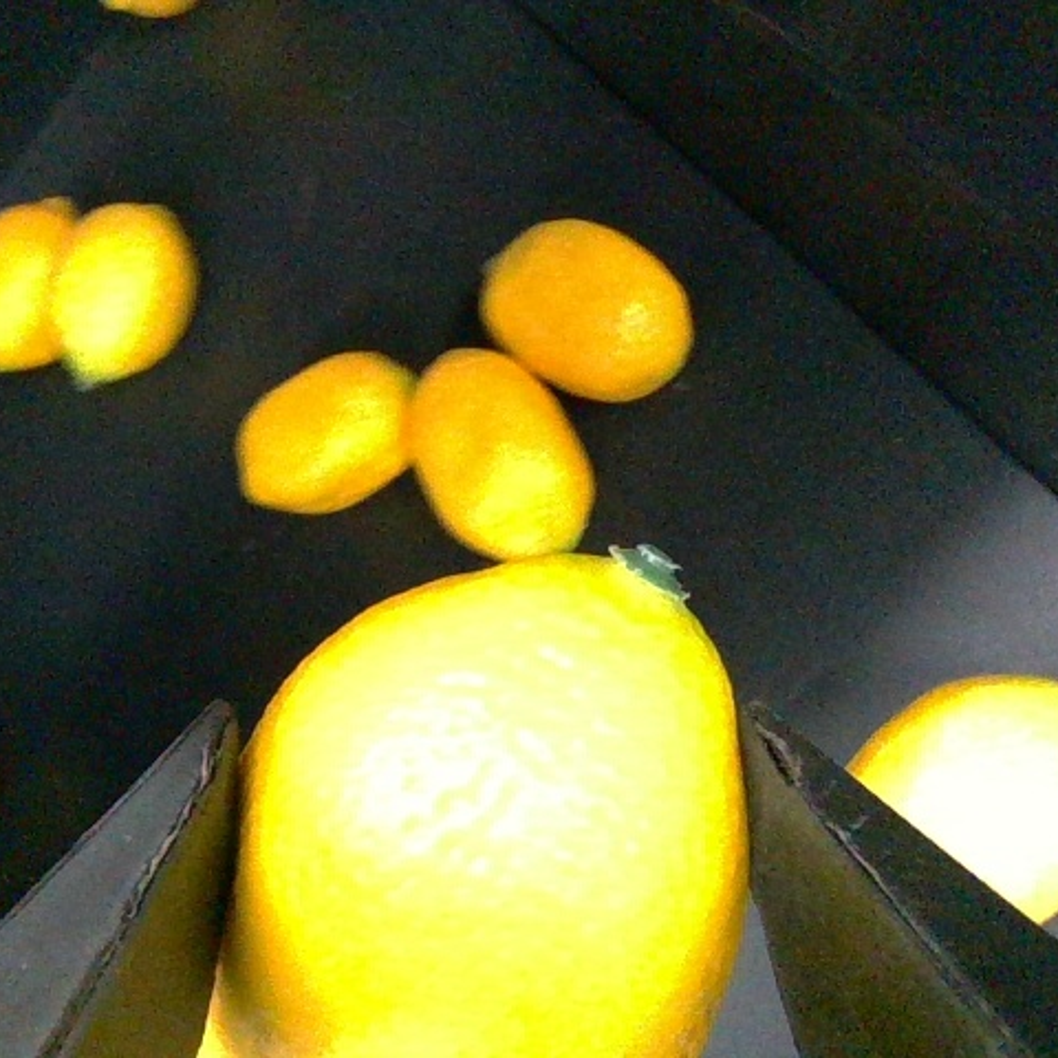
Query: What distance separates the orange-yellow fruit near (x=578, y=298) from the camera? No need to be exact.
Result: 32 centimetres
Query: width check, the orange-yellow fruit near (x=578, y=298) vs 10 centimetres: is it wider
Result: Nope
